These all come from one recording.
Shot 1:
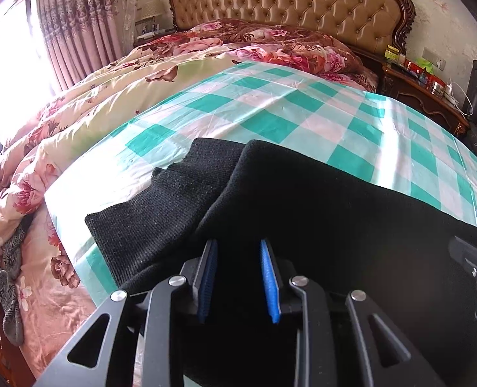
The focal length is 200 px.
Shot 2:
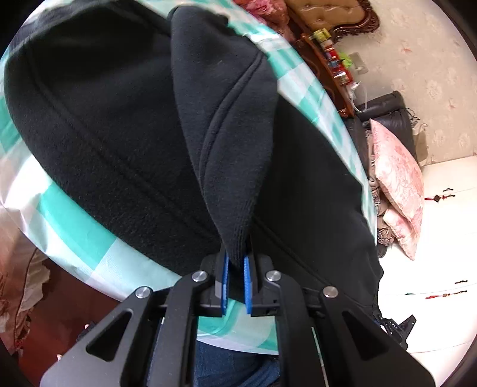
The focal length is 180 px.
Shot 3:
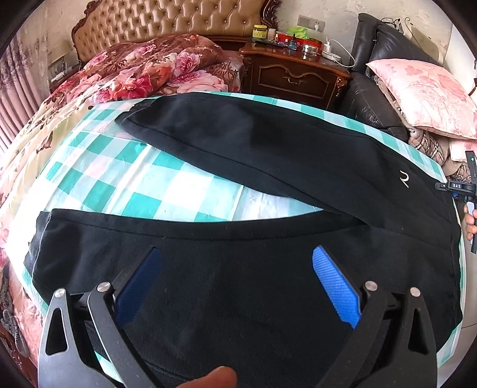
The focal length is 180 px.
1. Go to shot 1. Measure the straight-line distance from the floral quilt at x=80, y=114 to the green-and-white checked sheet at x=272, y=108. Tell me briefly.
They're about 64.2 cm apart.
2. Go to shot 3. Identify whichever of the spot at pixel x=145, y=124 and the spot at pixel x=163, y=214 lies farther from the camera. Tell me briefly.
I think the spot at pixel x=145, y=124.
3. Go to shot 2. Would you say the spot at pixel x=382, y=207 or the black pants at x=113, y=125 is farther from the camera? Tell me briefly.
The spot at pixel x=382, y=207, it's more distant.
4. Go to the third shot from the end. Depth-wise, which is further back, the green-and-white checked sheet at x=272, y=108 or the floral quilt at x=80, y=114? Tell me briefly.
the floral quilt
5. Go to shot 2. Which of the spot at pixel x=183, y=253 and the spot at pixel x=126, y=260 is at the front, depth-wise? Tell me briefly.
The spot at pixel x=126, y=260 sits closer.
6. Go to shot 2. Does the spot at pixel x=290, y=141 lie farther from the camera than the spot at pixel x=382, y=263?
no
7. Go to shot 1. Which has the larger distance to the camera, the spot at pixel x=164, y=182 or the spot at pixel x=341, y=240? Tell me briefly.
The spot at pixel x=164, y=182 is deeper.
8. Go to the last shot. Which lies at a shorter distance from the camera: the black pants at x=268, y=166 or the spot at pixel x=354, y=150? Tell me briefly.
That would be the black pants at x=268, y=166.
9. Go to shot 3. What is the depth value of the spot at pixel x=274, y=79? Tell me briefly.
The spot at pixel x=274, y=79 sits about 80.9 cm away.
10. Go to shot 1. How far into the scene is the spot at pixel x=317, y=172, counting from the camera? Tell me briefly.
Its depth is about 15.6 cm.
